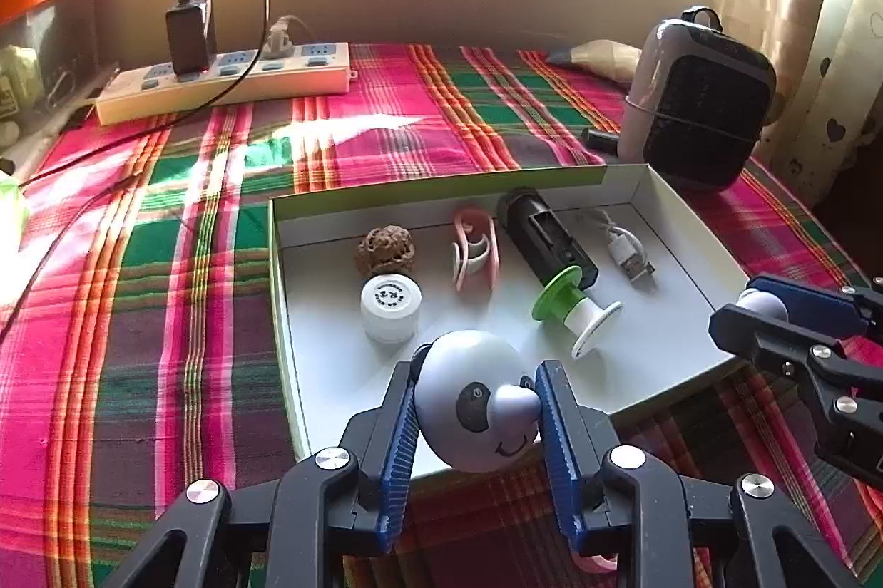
| the white cap @ (389, 307) aperture needed (centimetres) | 2.6 |
| farther object (the panda-face ball @ (472, 408) | the white cap @ (389, 307)) | white cap |
| distance camera to the green-and-white spool @ (573, 309) (centimetres) | 19.8 |
| direct distance the panda-face ball @ (472, 408)–the green-and-white spool @ (573, 309) (centimetres) | 10.4 |
